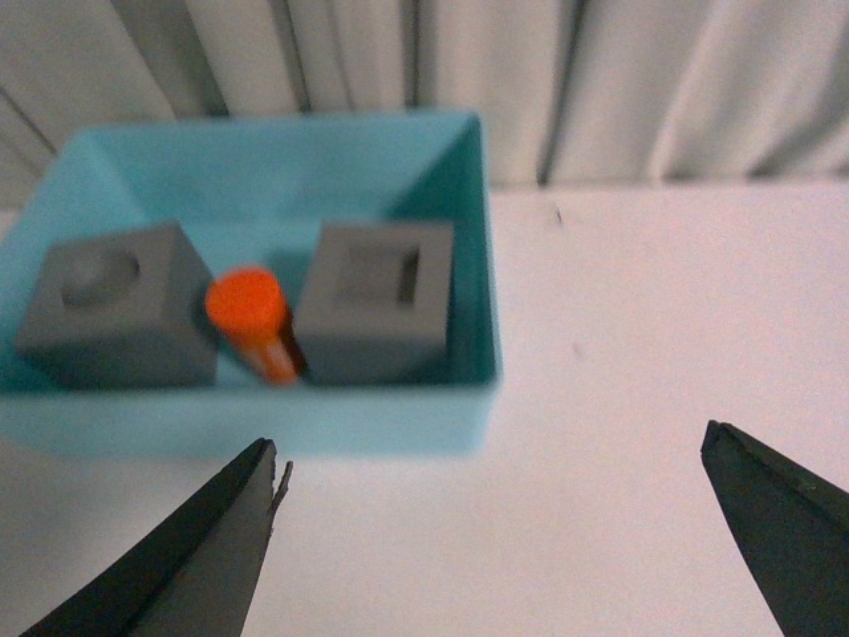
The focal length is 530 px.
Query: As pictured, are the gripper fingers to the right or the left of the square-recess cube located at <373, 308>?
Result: Right
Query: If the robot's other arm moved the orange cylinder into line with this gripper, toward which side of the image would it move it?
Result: Right
